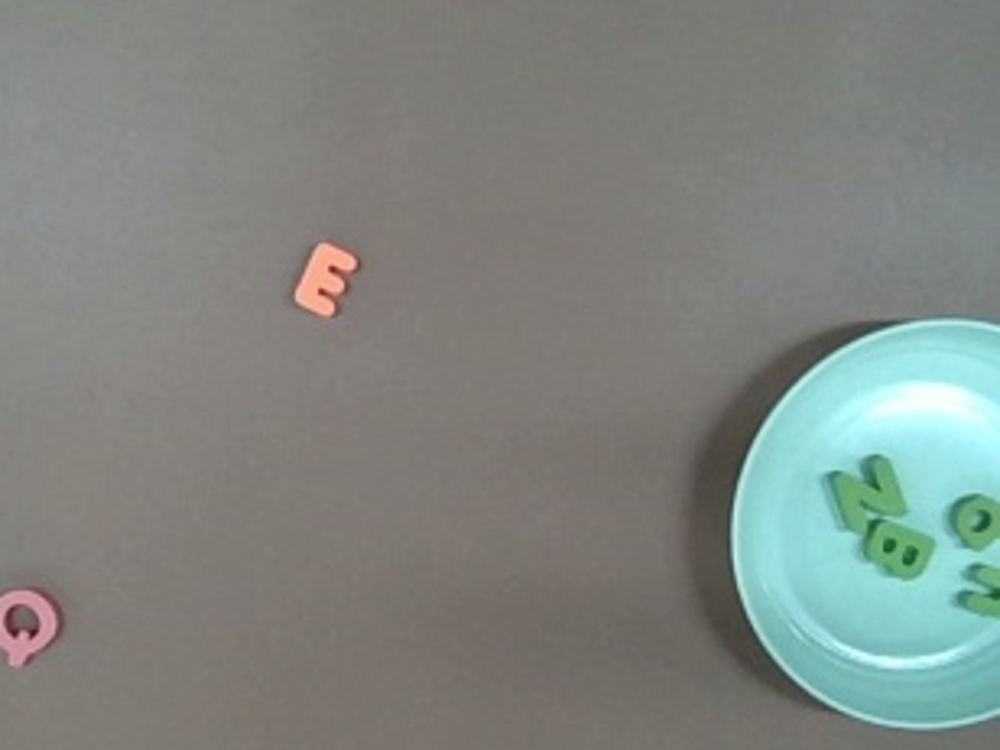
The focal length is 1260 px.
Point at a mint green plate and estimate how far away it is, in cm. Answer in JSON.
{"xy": [975, 410], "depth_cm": 61.3}
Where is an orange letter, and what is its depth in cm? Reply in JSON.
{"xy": [332, 264], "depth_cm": 59.6}
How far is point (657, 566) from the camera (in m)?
0.623
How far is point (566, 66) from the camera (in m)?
0.594
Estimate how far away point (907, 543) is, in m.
0.614
